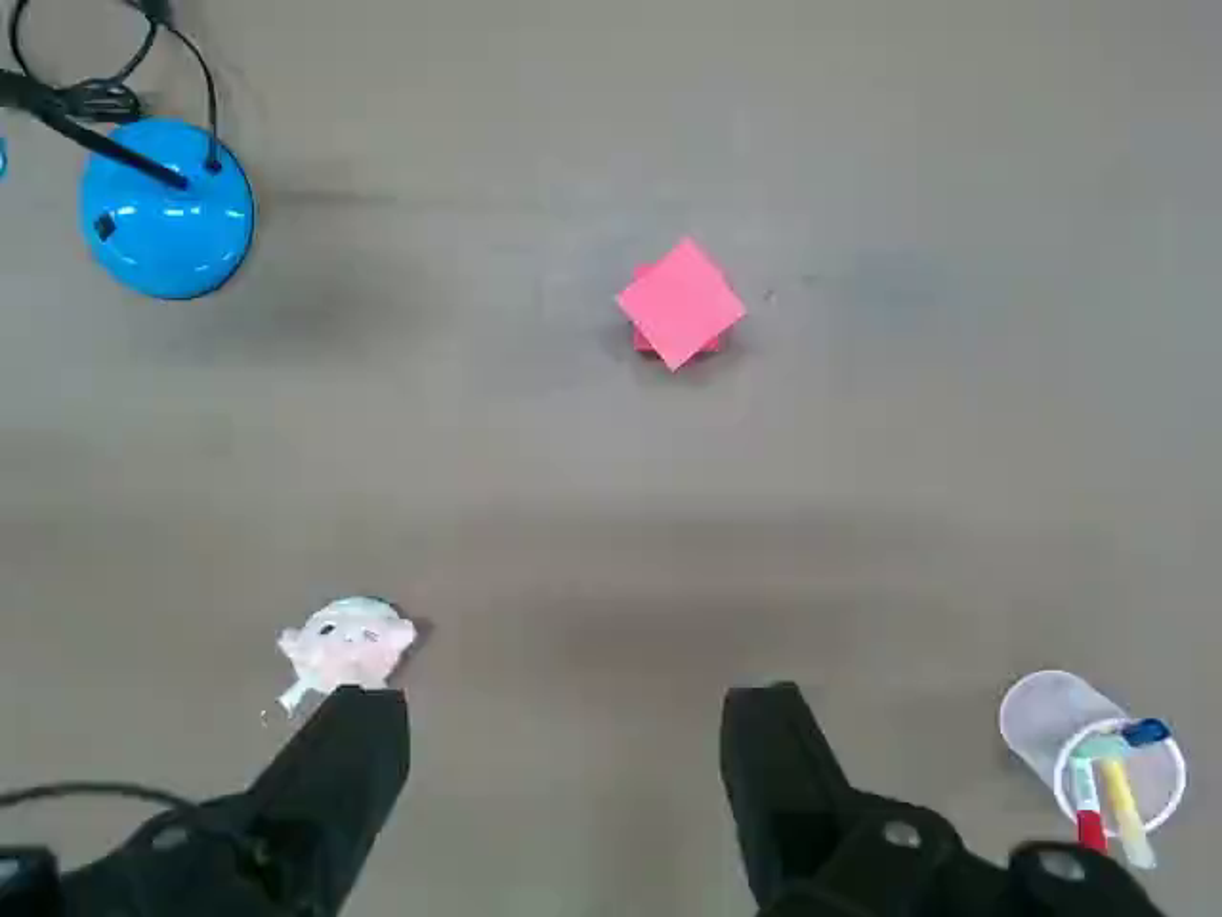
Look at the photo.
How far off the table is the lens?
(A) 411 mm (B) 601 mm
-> B
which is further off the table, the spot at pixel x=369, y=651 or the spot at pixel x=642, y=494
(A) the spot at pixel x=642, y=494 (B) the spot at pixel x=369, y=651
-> B
